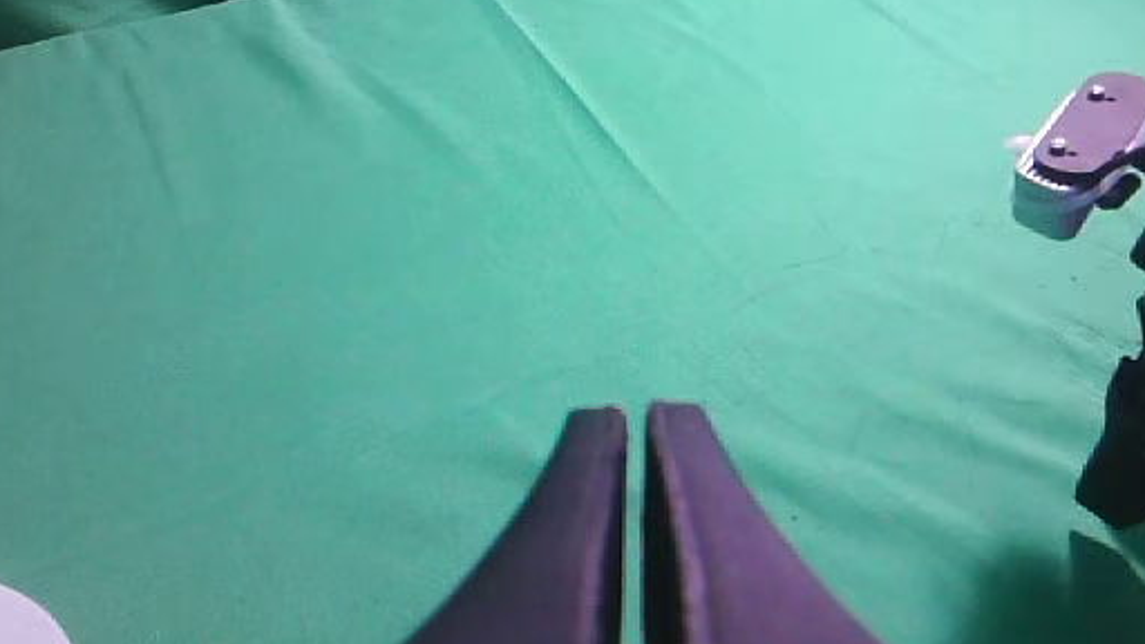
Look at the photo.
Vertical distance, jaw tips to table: 269 mm.
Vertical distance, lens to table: 371 mm.
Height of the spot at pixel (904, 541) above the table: 0 mm.
